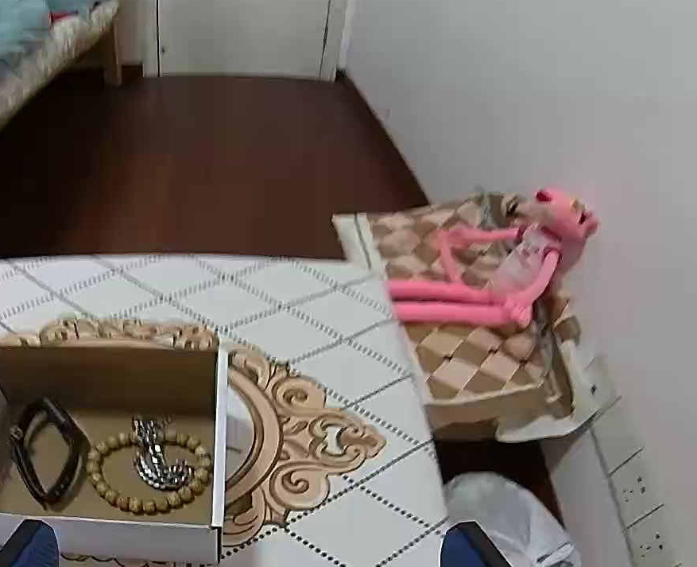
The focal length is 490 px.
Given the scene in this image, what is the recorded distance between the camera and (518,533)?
0.615 m

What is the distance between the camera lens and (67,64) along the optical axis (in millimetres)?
1243

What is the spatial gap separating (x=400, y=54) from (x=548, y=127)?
0.908 metres

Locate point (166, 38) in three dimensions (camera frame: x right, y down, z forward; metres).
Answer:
(-0.784, -1.223, 2.042)

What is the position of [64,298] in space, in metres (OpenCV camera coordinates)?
(-0.256, 0.005, 0.395)

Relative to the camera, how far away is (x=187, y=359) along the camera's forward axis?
30.0 cm

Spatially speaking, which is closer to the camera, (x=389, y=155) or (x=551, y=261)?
(x=551, y=261)

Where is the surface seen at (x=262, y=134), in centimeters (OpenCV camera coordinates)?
(-29.4, -56.0, 175.3)

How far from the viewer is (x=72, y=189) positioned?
4.287 ft

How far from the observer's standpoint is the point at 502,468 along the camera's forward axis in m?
0.823

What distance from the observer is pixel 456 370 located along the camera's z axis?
741mm

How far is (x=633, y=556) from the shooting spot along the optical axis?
54.9cm

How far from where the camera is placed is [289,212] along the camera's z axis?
54.36 inches

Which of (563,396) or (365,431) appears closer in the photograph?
(365,431)

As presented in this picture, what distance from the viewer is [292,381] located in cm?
37.9

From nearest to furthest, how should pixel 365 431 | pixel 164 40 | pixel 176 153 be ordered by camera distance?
pixel 365 431, pixel 176 153, pixel 164 40

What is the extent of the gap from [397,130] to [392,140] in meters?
0.062

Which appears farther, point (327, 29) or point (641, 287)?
point (327, 29)

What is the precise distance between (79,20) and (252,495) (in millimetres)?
1681

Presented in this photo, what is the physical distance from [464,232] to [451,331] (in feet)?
0.668

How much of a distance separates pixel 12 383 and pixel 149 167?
130.8 centimetres

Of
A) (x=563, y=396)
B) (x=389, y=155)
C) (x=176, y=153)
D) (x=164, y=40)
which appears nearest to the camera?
(x=563, y=396)

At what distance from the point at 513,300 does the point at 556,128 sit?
36.7cm
